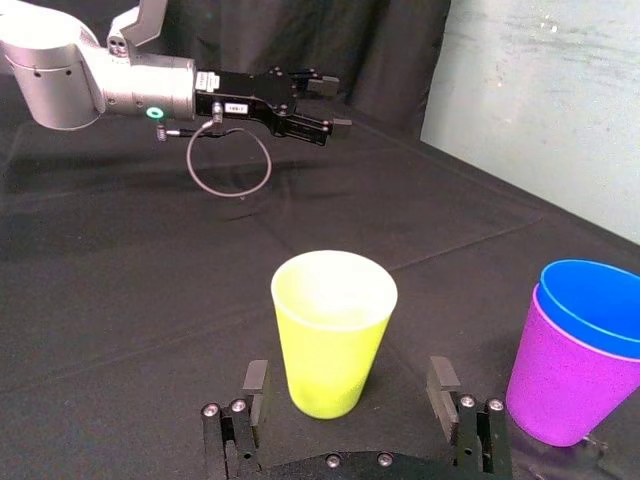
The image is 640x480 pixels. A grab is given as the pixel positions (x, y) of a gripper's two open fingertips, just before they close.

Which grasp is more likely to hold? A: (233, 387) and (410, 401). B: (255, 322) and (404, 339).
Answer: B

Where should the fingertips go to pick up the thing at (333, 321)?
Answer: [[254, 319], [406, 335]]

